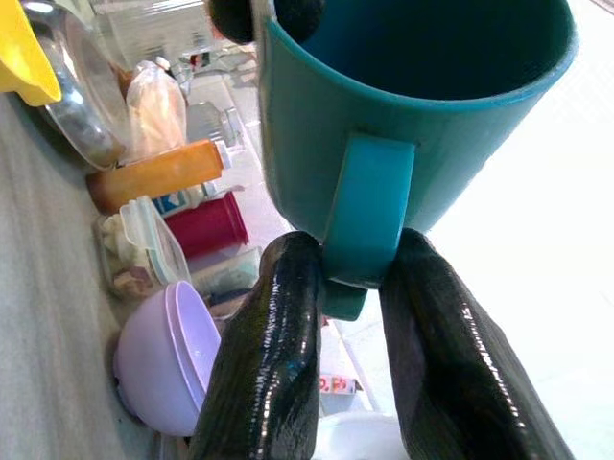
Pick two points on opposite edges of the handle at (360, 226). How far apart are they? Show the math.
True size ~ 1.5 cm
Endpoints: (328, 220), (399, 235)
Apparent size = sqrt((399 - 328)**2 + (235 - 220)**2) = 73 px
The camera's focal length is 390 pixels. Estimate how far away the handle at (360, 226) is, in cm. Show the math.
Depth = focal length * true size / apparent size = 390 * 1.5 / 73 = 8.0 cm
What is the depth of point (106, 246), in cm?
38.5
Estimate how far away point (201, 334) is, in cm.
41.8
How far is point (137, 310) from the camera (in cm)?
33.3
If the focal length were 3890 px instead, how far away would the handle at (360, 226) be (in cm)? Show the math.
Depth = focal length * true size / apparent size = 3890 * 1.5 / 73 = 79.9 cm
